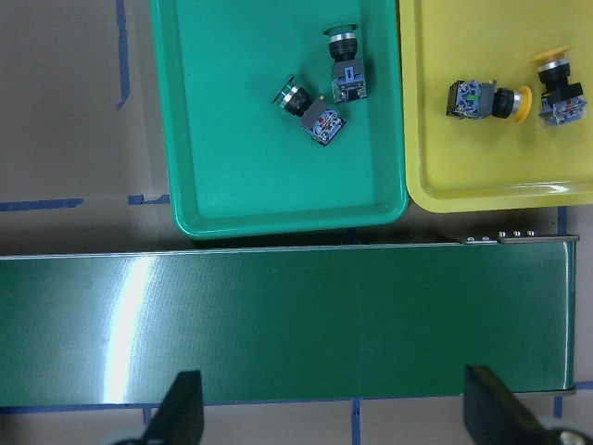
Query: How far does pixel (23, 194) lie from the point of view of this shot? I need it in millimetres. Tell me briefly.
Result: Approximately 483 mm.
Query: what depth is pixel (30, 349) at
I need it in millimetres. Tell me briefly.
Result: It's 424 mm away.
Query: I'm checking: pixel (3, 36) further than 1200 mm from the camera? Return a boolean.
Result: False
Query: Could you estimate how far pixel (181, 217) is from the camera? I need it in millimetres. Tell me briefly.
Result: Looks like 458 mm.
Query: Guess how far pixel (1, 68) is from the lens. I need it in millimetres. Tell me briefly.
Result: About 470 mm from the camera.
